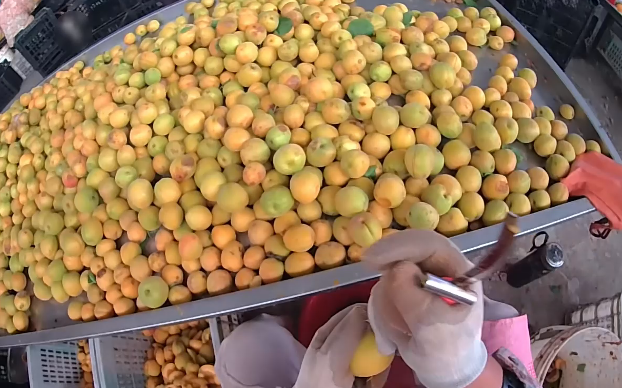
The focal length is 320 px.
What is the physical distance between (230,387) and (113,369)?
465 millimetres

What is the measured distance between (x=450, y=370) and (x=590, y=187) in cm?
48.7

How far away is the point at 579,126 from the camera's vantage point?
53.2 centimetres

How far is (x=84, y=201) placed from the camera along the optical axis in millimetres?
537

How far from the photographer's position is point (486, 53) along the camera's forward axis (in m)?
0.684

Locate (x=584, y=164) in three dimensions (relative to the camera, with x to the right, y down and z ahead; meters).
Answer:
(0.503, -0.078, 0.442)

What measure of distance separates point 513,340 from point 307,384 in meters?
0.281

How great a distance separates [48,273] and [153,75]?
0.476 metres

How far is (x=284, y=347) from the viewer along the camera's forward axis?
15.43 inches

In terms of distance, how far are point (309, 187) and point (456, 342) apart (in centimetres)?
33.2

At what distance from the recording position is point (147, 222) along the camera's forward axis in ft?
1.763

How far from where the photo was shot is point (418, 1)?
80.8 centimetres

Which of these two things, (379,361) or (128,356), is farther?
(128,356)

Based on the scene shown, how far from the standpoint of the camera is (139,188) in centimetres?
51.2

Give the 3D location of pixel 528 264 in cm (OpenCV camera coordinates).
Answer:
(55.1, 16.2, 67.1)

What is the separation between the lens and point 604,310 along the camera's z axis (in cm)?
52.8

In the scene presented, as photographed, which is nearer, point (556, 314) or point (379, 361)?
point (379, 361)

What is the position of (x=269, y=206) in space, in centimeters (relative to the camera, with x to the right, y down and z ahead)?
(-5.9, 1.8, 46.6)

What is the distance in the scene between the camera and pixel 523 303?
74.5 cm

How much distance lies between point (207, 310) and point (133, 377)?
507 mm
